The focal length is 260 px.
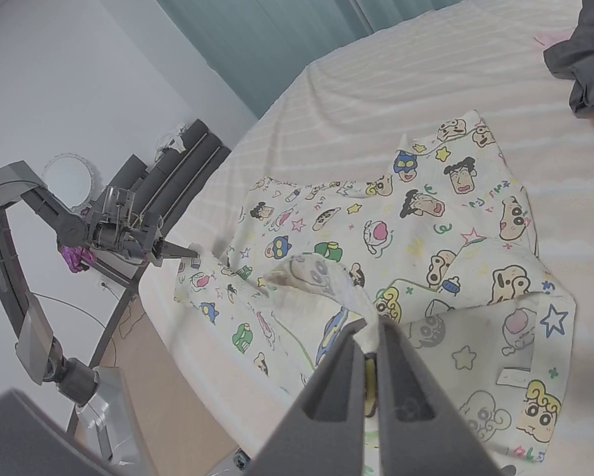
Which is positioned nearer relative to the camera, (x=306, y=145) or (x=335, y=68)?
(x=306, y=145)

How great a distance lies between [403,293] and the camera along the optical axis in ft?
0.845

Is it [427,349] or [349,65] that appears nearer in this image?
[427,349]

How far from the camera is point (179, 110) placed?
7.107 ft

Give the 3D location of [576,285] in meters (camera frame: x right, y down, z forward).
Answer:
(0.233, 0.057, 0.142)

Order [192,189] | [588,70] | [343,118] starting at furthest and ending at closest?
[192,189] > [343,118] > [588,70]

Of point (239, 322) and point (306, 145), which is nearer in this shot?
point (239, 322)

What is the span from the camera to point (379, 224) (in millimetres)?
336

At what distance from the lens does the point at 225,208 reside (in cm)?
75.2

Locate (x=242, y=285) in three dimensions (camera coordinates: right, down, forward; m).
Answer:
(-0.091, 0.078, 0.437)

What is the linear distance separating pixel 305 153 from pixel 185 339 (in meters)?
0.494

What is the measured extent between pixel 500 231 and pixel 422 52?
0.651 metres

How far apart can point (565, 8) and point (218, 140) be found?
2582 mm

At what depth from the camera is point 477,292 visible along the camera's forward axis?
205 mm

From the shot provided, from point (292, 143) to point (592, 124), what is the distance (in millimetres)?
685

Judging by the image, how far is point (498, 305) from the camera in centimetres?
18.6

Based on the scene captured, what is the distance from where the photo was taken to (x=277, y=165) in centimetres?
68.8

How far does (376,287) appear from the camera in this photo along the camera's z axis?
28.4cm

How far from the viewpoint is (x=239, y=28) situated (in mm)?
1619

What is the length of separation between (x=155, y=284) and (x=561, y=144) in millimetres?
1001

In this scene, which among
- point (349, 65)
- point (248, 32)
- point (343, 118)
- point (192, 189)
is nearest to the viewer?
point (343, 118)

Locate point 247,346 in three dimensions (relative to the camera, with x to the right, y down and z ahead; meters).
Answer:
(-0.076, 0.158, 0.382)

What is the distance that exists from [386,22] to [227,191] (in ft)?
4.442
